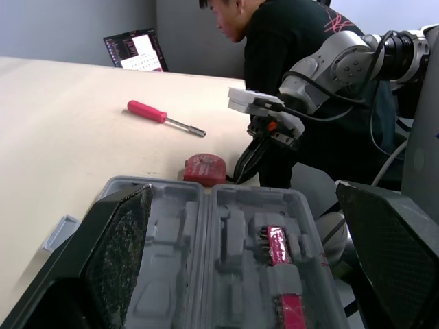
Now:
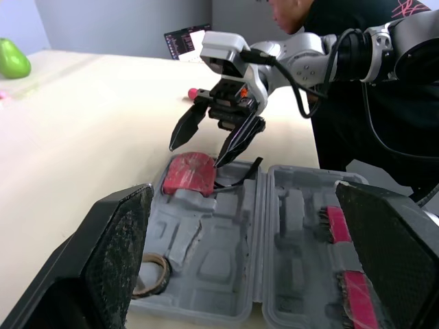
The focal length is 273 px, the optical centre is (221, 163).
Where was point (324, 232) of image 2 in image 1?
[264, 253]
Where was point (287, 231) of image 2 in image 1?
[228, 256]
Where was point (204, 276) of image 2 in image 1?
[141, 313]
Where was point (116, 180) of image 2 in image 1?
[45, 207]
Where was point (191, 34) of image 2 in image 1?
[134, 39]
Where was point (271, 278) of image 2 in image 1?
[211, 309]
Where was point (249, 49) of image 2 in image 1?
moved
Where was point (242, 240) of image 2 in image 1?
[183, 269]
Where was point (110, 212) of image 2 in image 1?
on the gripper
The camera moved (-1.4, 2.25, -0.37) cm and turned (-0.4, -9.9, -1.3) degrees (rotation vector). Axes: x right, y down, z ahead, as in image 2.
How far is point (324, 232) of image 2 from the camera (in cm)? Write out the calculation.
In image 1: (264, 253)
Lens distortion: small
Without the rotation = (264, 253) rotated by (0.4, 9.9, 1.3) degrees = (312, 256)
Disparity in y = 256 - 232 = 24 px
Pixels from centre = 256 - 163 = 93 px
Depth = (focal length * move down - pixels from centre * move ahead) / disparity = (273 * 2.25 - 93 * (-0.37)) / 24 = (614.25 - (-34.41)) / 24 = 648.66 / 24 = 27.0 cm
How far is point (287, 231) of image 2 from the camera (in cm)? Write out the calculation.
In image 1: (228, 256)
Lens distortion: small
Without the rotation = (228, 256) rotated by (0.4, 9.9, 1.3) degrees = (274, 256)
Disparity in y = 256 - 231 = 25 px
Pixels from centre = 256 - 163 = 93 px
Depth = (focal length * move down - pixels from centre * move ahead) / disparity = (273 * 2.25 - 93 * (-0.37)) / 25 = (614.25 - (-34.41)) / 25 = 648.66 / 25 = 25.9 cm
